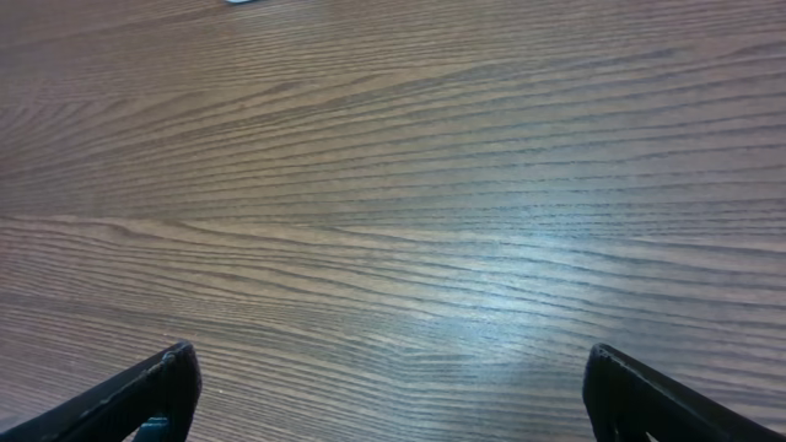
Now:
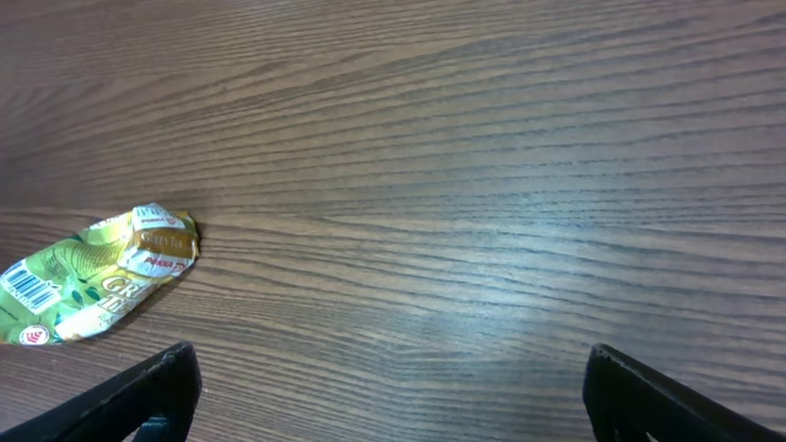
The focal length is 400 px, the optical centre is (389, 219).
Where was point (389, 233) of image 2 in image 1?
[398, 243]
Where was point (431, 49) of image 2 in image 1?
[438, 73]
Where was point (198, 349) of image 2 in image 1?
[212, 351]
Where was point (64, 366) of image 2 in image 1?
[83, 368]
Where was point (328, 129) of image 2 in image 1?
[340, 145]
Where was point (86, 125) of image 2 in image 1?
[109, 139]
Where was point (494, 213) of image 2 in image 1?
[496, 224]
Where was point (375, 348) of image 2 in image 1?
[383, 350]
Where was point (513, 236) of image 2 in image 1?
[514, 246]
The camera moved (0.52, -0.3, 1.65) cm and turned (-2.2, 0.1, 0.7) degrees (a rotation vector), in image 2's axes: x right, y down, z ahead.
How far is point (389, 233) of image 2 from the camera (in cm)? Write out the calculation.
Same point in image 1: (398, 243)
Lens distortion: small
Corrected for the turn = (398, 243) rotated by (2.2, -0.1, -0.7) degrees = (397, 228)
Shift in x = 397 − 389 = 8 px, too small to triangulate
Depth ≈ 24.4 cm
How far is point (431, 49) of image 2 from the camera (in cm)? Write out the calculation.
Same point in image 1: (438, 73)
Lens distortion: small
Corrected for the turn = (438, 73) rotated by (2.2, -0.1, -0.7) degrees = (436, 55)
Shift in y = 55 − 49 = 6 px, too small to triangulate
Depth ≈ 26.6 cm
